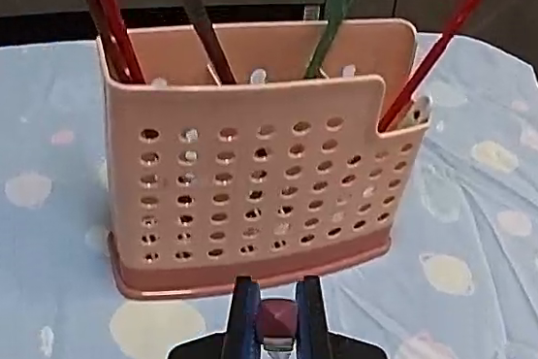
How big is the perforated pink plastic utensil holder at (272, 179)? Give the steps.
Actual size ~ 15.8 cm
Edge pixels: (261, 24), (273, 284)
Size in pixels = sqrt((273 - 261)**2 + (284 - 24)**2) = 260 px
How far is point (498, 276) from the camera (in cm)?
38.8
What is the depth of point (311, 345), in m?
0.094
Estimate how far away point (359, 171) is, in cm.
33.9
